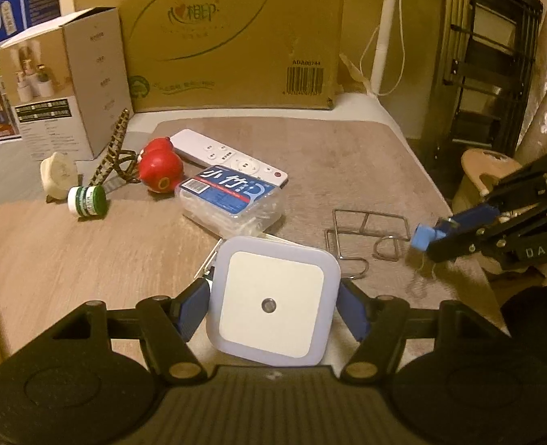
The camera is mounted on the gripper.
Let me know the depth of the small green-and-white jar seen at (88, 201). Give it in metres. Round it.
0.25 metres.
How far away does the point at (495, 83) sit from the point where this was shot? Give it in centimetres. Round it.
78 centimetres.
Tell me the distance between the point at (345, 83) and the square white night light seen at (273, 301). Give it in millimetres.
517 millimetres.
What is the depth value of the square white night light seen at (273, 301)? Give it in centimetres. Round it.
14 centimetres.
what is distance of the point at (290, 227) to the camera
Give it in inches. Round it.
11 inches.
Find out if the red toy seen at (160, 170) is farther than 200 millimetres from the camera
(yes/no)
Yes.
